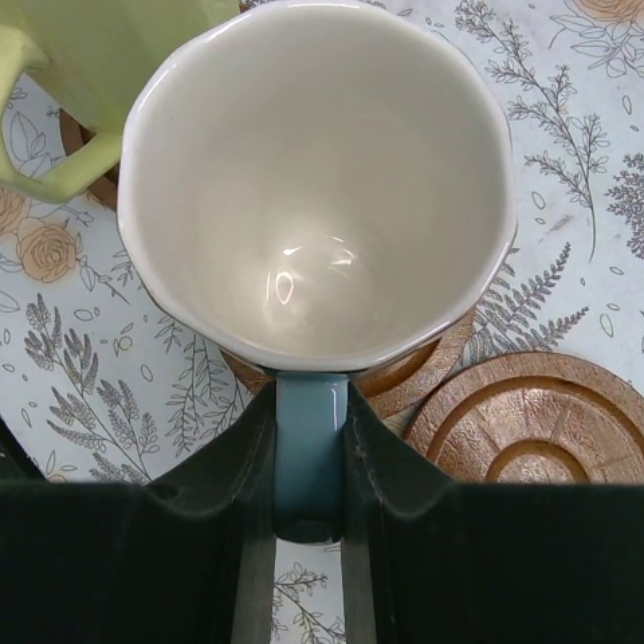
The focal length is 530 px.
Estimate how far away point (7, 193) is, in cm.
24.4
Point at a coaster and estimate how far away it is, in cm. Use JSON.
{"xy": [522, 416], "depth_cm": 20.6}
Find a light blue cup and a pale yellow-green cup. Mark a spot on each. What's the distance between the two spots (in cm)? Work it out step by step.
Light blue cup: pixel (317, 213), depth ≈ 15.6 cm
Pale yellow-green cup: pixel (93, 52), depth ≈ 14.4 cm
Difference across the image ≈ 7.5 cm
Depth difference = 15.6 − 14.4 = 1.2 cm
Total distance = √(difference across the image² + depth difference²) = √(7.5² + 1.2²) = 7.6 cm
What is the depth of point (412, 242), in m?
0.143
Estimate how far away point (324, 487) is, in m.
0.108
